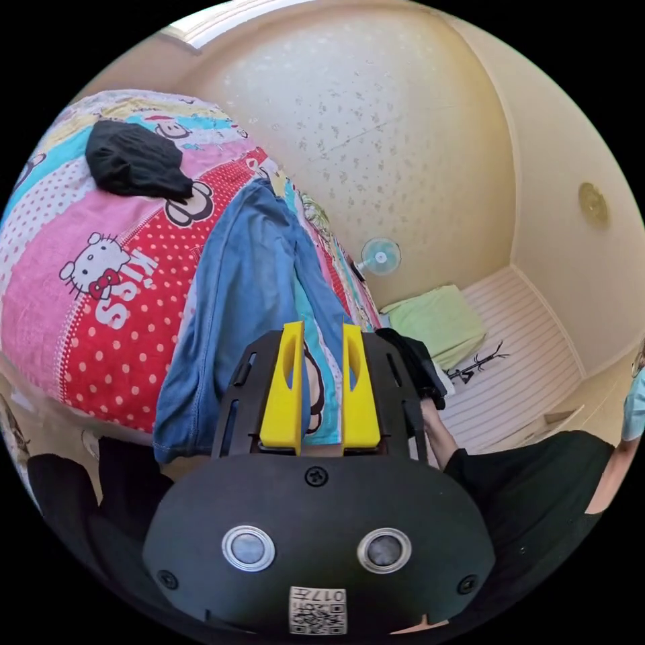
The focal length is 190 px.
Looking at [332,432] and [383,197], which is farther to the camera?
[383,197]

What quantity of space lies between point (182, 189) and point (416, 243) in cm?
239.9

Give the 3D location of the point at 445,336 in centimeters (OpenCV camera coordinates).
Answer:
(164.5, 9.6, 230.8)

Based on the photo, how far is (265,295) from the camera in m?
0.38

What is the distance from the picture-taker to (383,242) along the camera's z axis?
1743 millimetres

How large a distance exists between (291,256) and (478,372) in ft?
9.49

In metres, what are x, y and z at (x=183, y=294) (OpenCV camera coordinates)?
(-0.218, -0.053, 0.239)

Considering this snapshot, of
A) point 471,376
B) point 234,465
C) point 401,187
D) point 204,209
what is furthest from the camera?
point 471,376

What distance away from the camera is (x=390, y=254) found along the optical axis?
1769 millimetres

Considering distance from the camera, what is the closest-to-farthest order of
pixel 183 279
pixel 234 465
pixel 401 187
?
pixel 234 465 < pixel 183 279 < pixel 401 187

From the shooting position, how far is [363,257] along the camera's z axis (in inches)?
76.51

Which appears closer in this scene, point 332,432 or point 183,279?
point 183,279

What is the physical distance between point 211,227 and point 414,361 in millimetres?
816

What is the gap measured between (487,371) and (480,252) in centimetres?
175.5

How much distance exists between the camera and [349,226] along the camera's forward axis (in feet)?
5.96

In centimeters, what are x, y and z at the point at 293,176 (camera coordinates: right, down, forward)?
(-29.1, -136.8, 135.7)

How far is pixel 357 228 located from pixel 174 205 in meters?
1.90

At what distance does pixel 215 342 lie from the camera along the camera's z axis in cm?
22.9

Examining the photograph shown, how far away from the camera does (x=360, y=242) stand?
1.99m

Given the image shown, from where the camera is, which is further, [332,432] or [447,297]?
[447,297]

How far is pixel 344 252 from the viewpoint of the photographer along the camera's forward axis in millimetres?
2002

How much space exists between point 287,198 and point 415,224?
60.74 inches

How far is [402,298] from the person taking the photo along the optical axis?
2817mm
